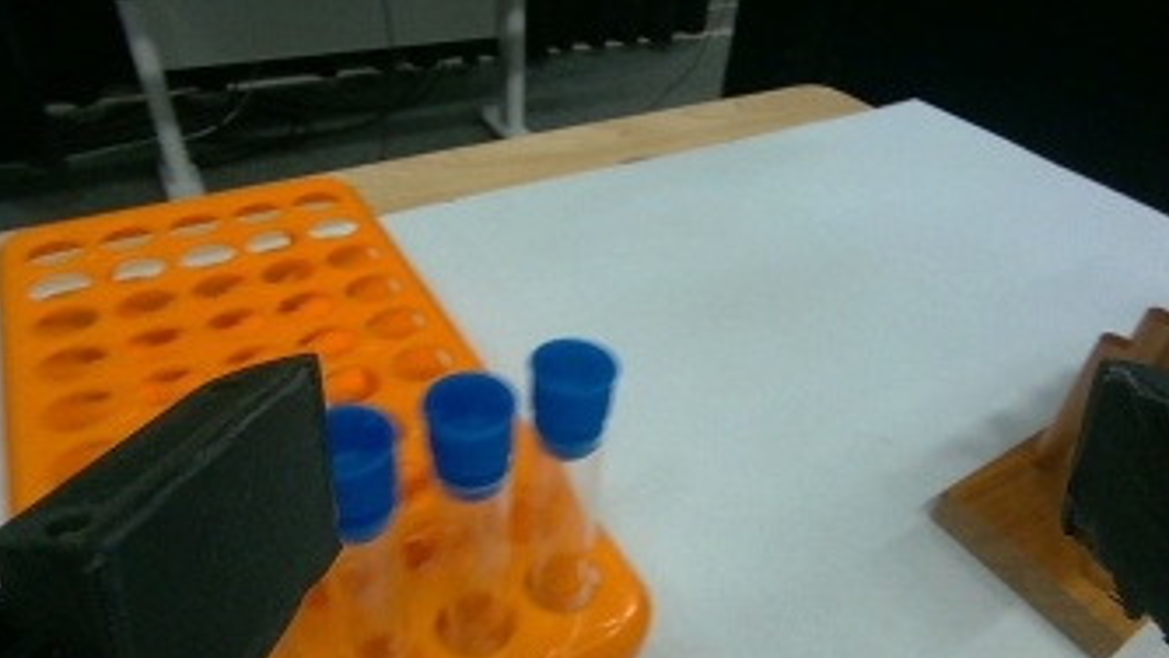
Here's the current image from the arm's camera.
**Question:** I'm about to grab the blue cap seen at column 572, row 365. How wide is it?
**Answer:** 1.4 centimeters

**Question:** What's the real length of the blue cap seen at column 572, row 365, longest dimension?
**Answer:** 2.2 centimeters

